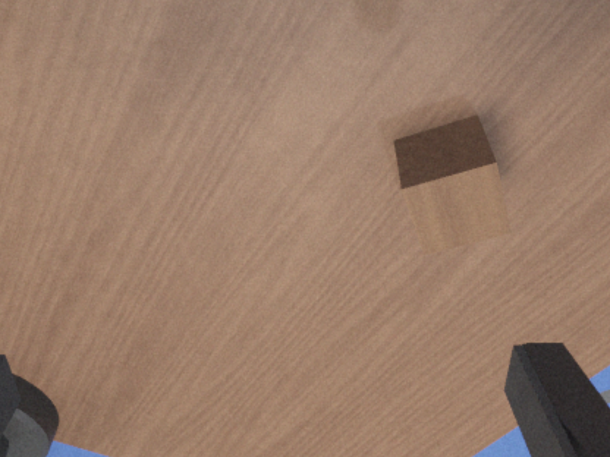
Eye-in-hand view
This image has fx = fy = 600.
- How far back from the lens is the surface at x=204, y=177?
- 9.5 inches
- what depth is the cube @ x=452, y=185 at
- 8.0 inches
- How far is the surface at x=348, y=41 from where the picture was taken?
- 8.1 inches
